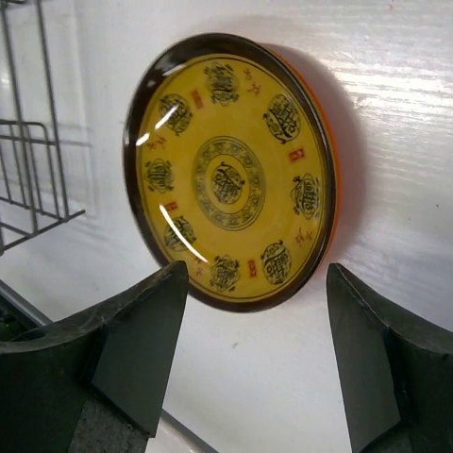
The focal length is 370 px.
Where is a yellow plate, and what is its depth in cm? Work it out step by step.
Location: (230, 172)
Edge pixels: (230, 35), (230, 310)
Span in pixels = 310 - 35 = 275 px
Real span ≈ 14.6 cm
Distance from the camera = focal length · real span / span in pixels = 370 · 14.6 / 275 = 19.6 cm
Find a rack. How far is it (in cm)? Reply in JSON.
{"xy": [12, 179], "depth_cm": 38.8}
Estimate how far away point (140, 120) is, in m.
0.229
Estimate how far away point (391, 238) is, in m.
0.176
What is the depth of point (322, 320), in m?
0.209
